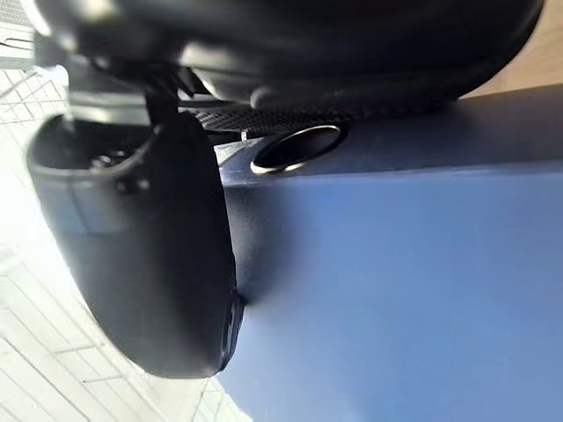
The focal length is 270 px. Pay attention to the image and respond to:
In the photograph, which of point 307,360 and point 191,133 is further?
point 307,360

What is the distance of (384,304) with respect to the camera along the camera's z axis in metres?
0.065

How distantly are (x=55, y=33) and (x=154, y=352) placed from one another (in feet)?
0.213

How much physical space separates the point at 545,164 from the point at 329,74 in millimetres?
39

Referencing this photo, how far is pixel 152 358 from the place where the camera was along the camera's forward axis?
0.064 m

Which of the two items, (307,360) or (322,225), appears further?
(307,360)

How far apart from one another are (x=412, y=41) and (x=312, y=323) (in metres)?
0.072

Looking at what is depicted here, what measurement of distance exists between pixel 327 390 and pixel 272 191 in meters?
0.080

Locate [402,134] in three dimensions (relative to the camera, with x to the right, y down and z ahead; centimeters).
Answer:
(2.7, -1.9, 6.2)

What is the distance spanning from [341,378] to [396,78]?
0.294ft

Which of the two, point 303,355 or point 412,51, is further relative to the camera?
point 303,355

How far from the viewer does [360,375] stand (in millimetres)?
83

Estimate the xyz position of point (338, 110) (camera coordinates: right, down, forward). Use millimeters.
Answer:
(12, -24, 60)

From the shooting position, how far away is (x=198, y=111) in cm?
7.2

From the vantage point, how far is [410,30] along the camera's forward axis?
0.046 metres

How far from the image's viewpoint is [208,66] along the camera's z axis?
1.86 inches

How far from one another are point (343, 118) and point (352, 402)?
3.72 inches

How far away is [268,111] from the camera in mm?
65

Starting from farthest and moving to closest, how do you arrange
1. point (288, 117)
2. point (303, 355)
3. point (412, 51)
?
point (303, 355) → point (288, 117) → point (412, 51)

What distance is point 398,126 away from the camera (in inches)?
2.61

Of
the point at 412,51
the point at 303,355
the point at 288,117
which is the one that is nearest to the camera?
the point at 412,51

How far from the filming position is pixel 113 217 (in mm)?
47

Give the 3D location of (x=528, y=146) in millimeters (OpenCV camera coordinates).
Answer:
(42, -12, 46)
